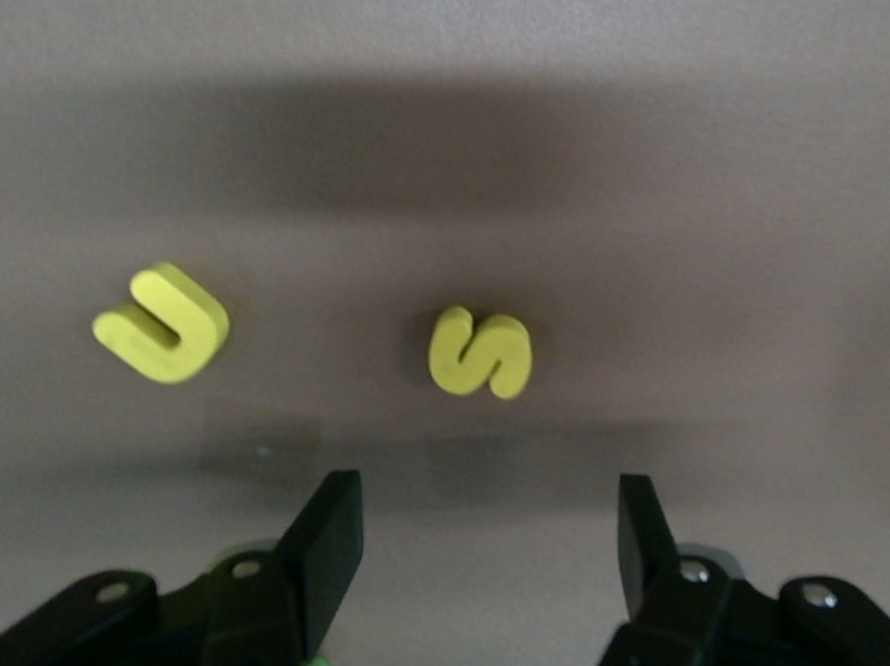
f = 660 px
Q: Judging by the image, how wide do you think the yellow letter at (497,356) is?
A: 0.7 in
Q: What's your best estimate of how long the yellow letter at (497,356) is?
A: 1.0 in
